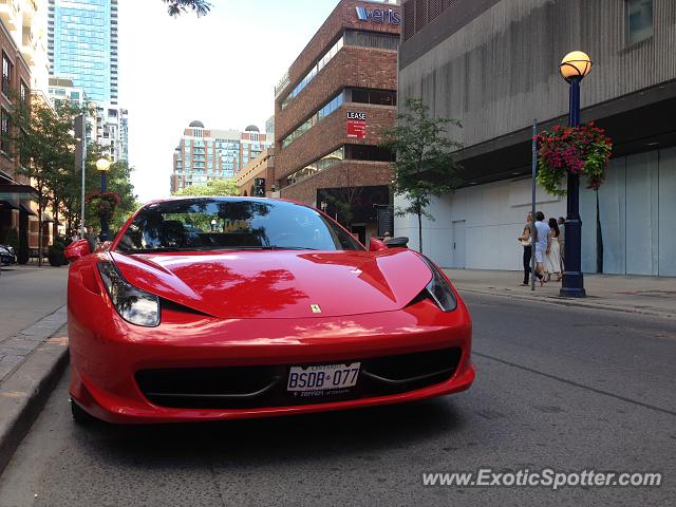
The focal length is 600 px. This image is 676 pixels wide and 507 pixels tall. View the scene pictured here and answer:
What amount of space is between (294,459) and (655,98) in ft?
51.0

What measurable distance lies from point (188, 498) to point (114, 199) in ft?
76.0

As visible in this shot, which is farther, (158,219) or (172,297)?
(158,219)

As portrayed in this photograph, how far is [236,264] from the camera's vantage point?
10.7ft

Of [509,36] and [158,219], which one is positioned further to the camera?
[509,36]

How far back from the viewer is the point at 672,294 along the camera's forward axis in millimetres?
12117

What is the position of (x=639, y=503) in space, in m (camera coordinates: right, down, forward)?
(1.13, 0.93, 2.26)

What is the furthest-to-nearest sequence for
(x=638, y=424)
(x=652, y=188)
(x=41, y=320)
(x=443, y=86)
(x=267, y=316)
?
1. (x=443, y=86)
2. (x=652, y=188)
3. (x=41, y=320)
4. (x=638, y=424)
5. (x=267, y=316)

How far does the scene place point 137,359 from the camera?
2.56 meters

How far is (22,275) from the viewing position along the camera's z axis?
1814 cm

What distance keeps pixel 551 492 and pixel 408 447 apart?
70cm

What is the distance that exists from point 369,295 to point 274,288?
0.47 meters

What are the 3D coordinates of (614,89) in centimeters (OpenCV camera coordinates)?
(768, -457, 1677)

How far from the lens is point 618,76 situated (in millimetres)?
16656

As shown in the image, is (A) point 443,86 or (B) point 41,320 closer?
(B) point 41,320

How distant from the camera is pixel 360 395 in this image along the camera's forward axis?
276 cm

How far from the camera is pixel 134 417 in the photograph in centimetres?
257

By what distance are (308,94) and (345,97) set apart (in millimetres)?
8449

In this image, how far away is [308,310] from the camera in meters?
2.81

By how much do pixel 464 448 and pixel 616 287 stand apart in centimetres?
1270

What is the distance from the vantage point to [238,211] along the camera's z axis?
430 cm

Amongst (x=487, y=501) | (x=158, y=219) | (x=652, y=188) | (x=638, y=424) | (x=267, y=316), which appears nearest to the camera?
(x=487, y=501)

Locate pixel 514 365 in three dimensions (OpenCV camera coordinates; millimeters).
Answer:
(1433, 911, 4883)
